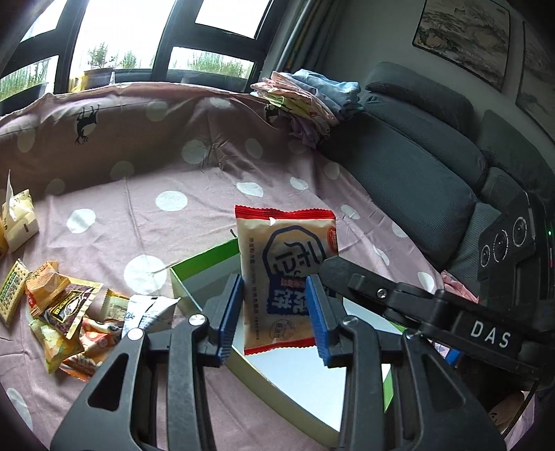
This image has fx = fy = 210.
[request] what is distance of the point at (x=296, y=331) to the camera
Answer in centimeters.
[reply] 11.9
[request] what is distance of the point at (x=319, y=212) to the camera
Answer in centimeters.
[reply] 14.4
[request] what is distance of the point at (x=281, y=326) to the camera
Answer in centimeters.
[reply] 11.7
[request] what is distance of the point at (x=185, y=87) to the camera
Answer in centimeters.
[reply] 48.3
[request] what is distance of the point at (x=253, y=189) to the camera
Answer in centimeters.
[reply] 51.9
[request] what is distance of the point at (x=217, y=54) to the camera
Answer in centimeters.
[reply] 95.6
